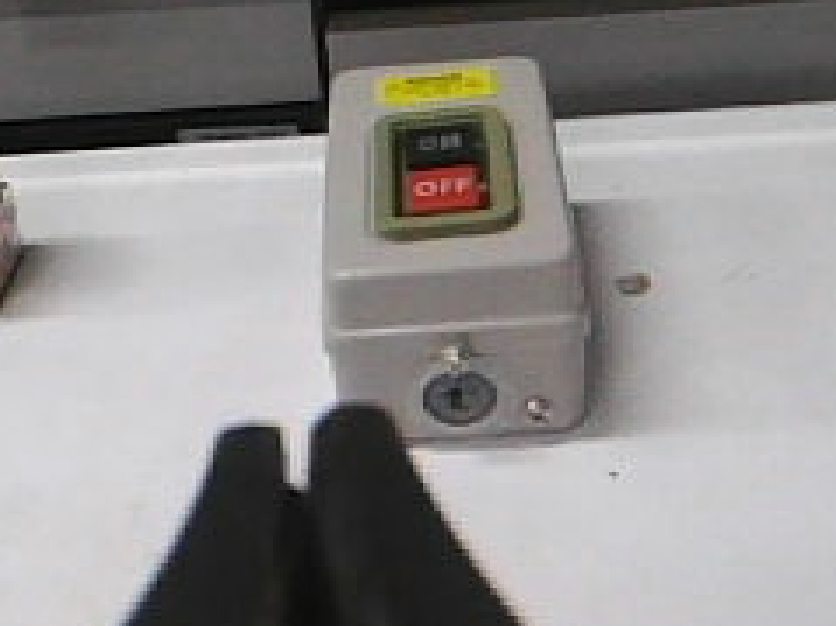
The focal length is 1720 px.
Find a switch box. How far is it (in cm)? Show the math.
Position in the image: (452, 250)
Edges: (322, 259), (573, 243)
Size in pixels = sqrt((573 - 322)**2 + (259 - 243)**2) = 252 px
Physical size ~ 5.5 cm
Depth = focal length * physical size / size in pixels = 1720 * 5.5 / 252 = 37.5 cm
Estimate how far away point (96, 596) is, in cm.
36.7
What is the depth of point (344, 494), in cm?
9.8
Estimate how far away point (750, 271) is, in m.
0.44
